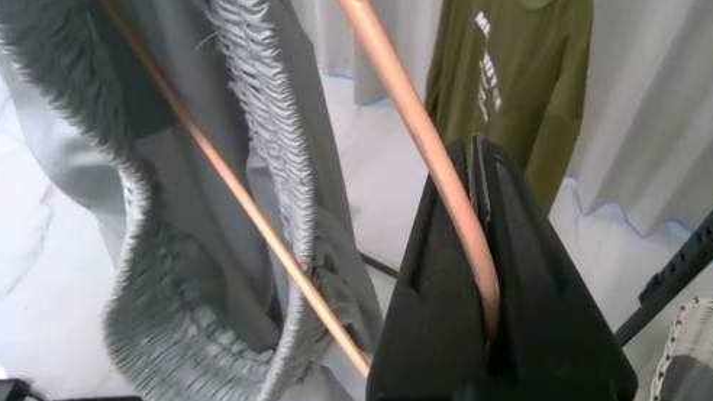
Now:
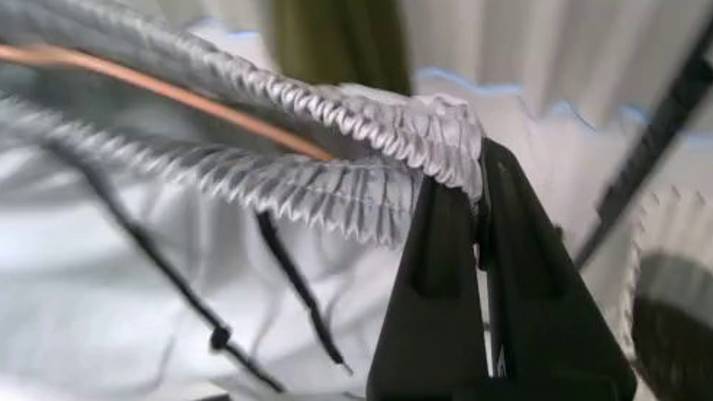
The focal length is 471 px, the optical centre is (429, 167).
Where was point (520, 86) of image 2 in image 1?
[578, 181]
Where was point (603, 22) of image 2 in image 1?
[668, 138]
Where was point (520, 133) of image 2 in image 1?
[570, 221]
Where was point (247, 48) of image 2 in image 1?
[339, 91]
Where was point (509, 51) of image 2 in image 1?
[574, 146]
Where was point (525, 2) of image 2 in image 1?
[599, 106]
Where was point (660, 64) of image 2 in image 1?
out of view
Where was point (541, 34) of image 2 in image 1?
[608, 136]
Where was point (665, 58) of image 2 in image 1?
out of view
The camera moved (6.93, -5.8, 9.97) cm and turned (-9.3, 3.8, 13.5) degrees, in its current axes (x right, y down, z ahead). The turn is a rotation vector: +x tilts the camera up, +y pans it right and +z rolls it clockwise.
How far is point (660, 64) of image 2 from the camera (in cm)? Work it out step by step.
In image 1: out of view, so can't triangulate
Estimated depth ~ 116.3 cm
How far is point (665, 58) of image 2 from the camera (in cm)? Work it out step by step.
In image 1: out of view, so can't triangulate
Estimated depth ~ 114.0 cm
